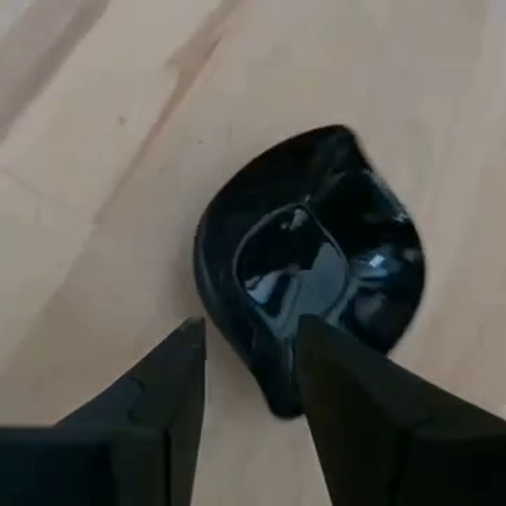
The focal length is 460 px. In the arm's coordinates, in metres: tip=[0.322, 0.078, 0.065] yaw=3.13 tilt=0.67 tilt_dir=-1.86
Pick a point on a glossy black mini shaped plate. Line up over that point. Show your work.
Glossy black mini shaped plate: at (308, 250)
Where the gripper would land: (194, 352)
Offset right in the picture ≈ 0.031 m
Offset up in the picture ≈ 0.031 m
Picture right, in the arm's axes = (cos(yaw), sin(yaw)) = (cos(3.13), sin(3.13)) = (-1.000, 0.012)
Picture up, in the arm's axes = (-sin(yaw), cos(yaw)) = (-0.012, -1.000)
Move = offset right · picture right + offset up · picture up = 0.031 · (-1.000, 0.012) + 0.031 · (-0.012, -1.000) = (-0.031, -0.031) m
New position = tip + move = (0.322, 0.078) + (-0.031, -0.031) = (0.291, 0.047) m
Distance to move = √((-0.031)² + (-0.031)²) = 0.044 m
Lined up before moving (within 0.02 m)? 0.044 ≥ 0.02, so no
